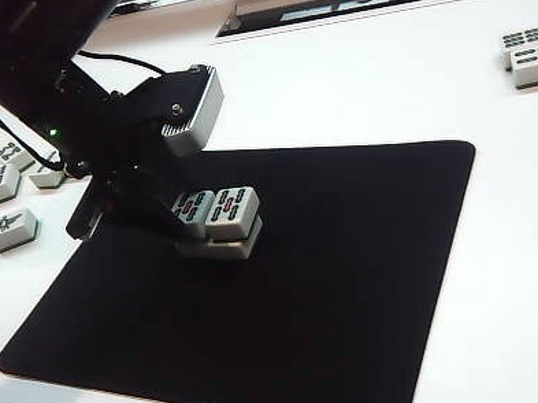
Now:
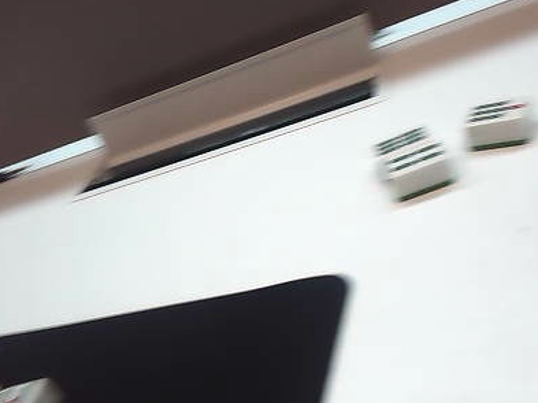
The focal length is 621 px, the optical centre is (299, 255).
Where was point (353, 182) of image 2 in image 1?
[478, 66]
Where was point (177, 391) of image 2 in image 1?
[341, 209]
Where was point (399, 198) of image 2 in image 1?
[516, 86]
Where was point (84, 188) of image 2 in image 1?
[218, 32]
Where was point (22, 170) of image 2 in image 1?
[152, 4]
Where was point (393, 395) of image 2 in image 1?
[507, 229]
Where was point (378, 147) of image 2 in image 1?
[504, 39]
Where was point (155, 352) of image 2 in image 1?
[318, 180]
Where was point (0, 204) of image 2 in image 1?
[137, 35]
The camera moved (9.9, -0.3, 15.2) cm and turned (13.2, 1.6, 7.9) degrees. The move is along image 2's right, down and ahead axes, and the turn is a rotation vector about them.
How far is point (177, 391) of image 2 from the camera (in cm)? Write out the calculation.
Match in image 1: (341, 209)
Lens distortion: small
Without the rotation = (341, 209) rotated by (-13.2, -1.6, -7.9) degrees = (327, 348)
Parallax in x = 327 - 177 = 150 px
Pixels from centre = 327 - 299 = 28 px
Depth = (focal length · move right - pixels from centre · move ahead) / parallax = (621 · 9.9 - 28 · 15.2) / 150 = (6147.9 - 425.6) / 150 = 5722.3 / 150 = 38.1 cm
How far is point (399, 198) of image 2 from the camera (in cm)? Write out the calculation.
Match in image 1: (516, 86)
Lens distortion: small
Without the rotation = (516, 86) rotated by (-13.2, -1.6, -7.9) degrees = (474, 208)
Parallax in x = 474 - 399 = 75 px
Pixels from centre = 474 - 299 = 175 px
Depth = (focal length · move right - pixels from centre · move ahead) / parallax = (621 · 9.9 - 175 · 15.2) / 75 = (6147.9 - 2660) / 75 = 3487.9 / 75 = 46.5 cm
